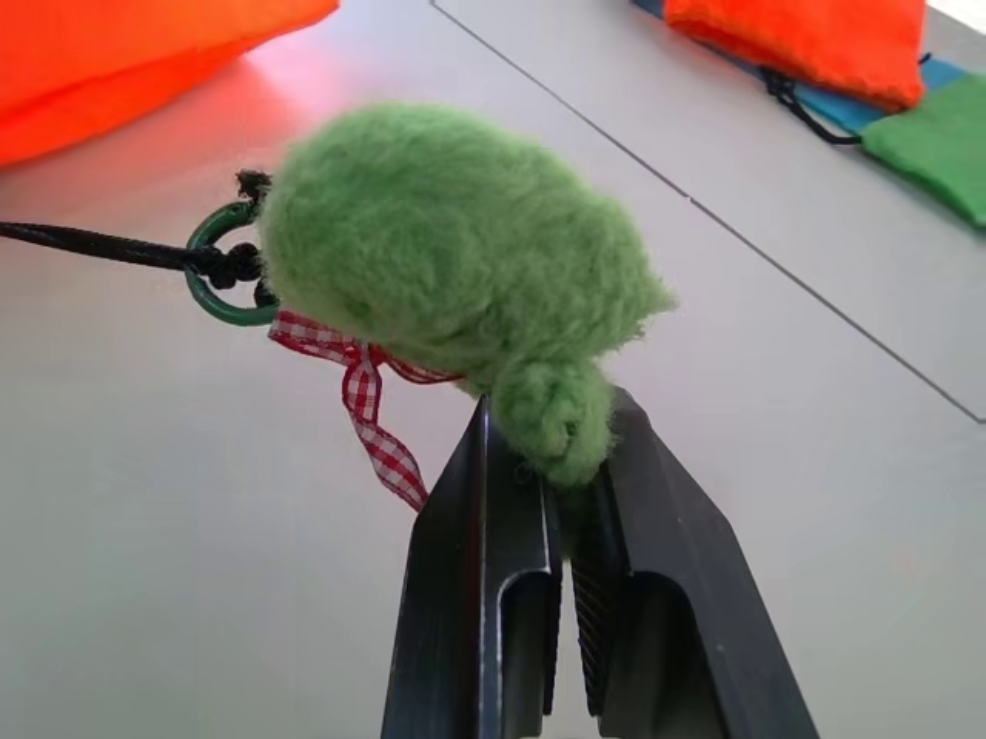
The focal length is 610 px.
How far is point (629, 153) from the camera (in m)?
0.25
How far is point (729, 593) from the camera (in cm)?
6.0
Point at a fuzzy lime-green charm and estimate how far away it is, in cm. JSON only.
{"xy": [449, 240], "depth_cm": 6.7}
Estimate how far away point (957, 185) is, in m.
0.28
